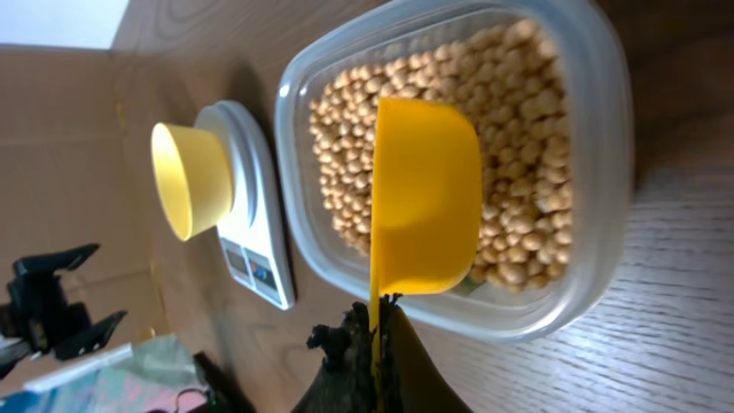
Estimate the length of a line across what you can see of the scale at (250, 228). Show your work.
Real size ≈ 22.0 cm
Edges: (224, 101), (267, 300)
Apparent size = √((267 − 224)² + (300 − 101)²) = 204 px
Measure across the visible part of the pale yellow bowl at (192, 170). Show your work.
Real size ≈ 10.0 cm
Edges: (185, 128), (202, 231)
Apparent size = √((202 − 185)² + (231 − 128)²) = 104 px
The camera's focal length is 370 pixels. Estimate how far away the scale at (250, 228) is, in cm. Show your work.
Depth = focal length × real size / apparent size = 370 × 22.0 / 204 = 39.9 cm
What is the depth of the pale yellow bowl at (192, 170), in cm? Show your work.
Depth = focal length × real size / apparent size = 370 × 10.0 / 104 = 35.6 cm
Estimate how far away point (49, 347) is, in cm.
45.2
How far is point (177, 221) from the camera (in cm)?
40.9
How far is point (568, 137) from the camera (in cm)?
11.0
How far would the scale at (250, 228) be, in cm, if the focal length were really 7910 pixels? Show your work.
Depth = focal length × real size / apparent size = 7910 × 22.0 / 204 = 853.0 cm
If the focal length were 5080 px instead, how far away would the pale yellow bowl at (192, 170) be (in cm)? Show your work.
Depth = focal length × real size / apparent size = 5080 × 10.0 / 104 = 488.5 cm
